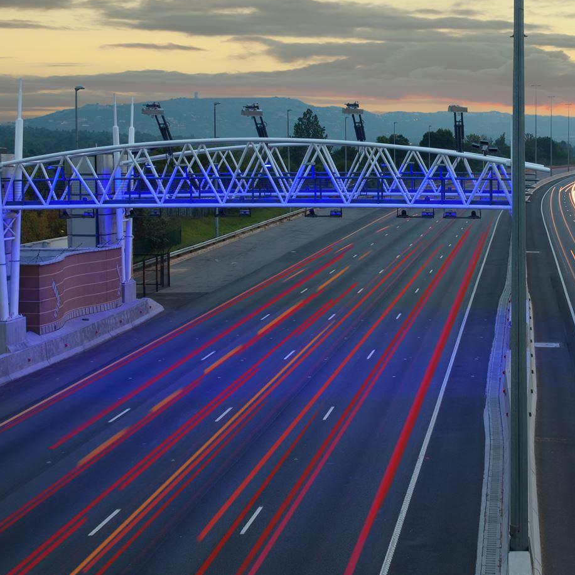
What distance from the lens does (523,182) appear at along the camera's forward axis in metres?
17.0

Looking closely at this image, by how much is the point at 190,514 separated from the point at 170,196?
24022 mm

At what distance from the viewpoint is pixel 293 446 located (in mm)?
29425

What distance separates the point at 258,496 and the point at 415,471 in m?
4.47

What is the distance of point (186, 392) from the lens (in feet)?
120

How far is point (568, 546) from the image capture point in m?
21.4

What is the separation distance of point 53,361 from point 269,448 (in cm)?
1577

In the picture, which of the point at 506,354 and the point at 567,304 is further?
the point at 567,304

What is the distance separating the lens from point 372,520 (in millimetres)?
23430

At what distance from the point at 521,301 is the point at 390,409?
1678 cm

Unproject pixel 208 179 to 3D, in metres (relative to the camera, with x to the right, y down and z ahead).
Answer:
(-3.43, -4.72, 45.62)

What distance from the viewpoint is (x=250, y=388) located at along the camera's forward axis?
1456 inches

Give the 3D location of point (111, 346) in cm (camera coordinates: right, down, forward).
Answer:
(-772, 260, 4587)

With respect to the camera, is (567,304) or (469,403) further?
(567,304)

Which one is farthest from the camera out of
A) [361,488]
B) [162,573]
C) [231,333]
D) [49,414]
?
[231,333]

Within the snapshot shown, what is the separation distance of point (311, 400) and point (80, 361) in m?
12.1

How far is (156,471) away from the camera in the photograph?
1075 inches

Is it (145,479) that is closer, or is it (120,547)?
(120,547)

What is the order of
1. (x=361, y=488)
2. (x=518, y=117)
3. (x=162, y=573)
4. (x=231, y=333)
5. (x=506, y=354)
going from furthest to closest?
(x=231, y=333) → (x=506, y=354) → (x=361, y=488) → (x=162, y=573) → (x=518, y=117)

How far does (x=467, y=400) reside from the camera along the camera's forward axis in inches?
1376

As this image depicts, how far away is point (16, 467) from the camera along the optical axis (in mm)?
27885

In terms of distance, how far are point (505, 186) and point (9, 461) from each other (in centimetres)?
2230

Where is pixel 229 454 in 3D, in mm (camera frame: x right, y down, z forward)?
(-1607, 4612, 28807)
